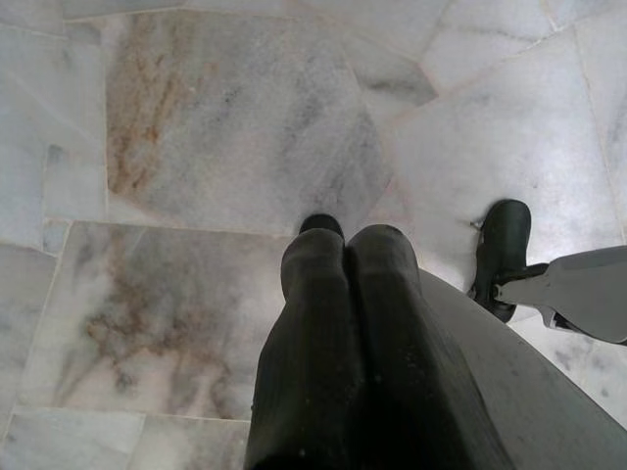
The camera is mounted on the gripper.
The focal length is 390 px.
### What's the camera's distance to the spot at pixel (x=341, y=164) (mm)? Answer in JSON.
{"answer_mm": 589}

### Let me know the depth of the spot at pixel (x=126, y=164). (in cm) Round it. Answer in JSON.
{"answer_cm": 59}

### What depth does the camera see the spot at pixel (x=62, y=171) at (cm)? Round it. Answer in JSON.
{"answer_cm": 59}

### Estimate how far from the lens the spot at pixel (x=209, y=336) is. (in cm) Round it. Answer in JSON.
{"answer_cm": 63}

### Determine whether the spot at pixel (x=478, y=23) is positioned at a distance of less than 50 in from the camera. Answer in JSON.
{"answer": true}

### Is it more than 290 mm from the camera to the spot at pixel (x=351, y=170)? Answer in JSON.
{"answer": true}

